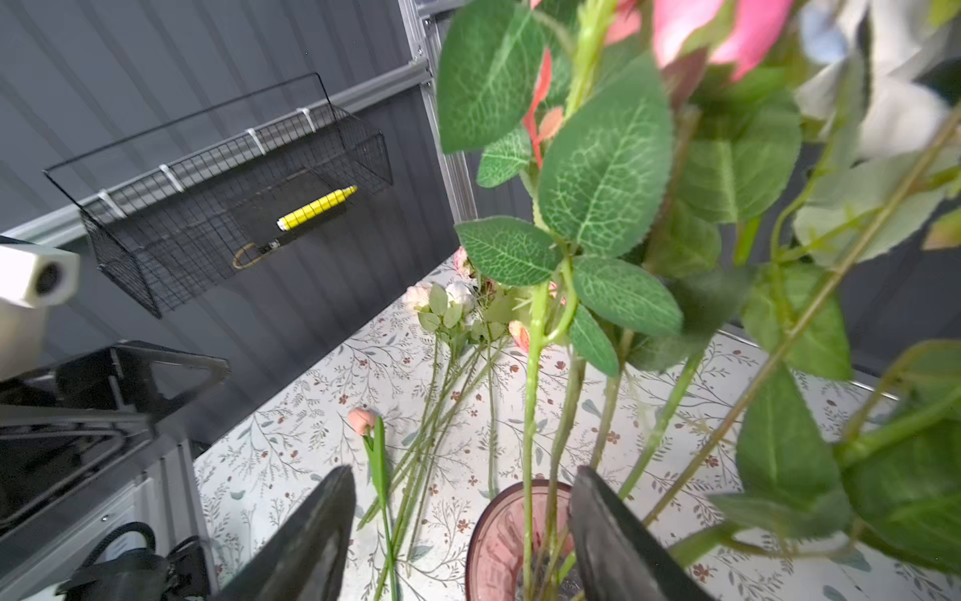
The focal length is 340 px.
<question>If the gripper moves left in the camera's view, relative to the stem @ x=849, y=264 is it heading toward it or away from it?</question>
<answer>Away from it</answer>
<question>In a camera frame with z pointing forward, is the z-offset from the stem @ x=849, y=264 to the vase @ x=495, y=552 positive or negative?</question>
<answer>Positive</answer>
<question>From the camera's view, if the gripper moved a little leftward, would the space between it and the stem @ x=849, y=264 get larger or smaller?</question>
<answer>Larger</answer>
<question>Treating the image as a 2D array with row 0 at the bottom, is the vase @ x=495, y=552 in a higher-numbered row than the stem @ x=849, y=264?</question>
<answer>No</answer>
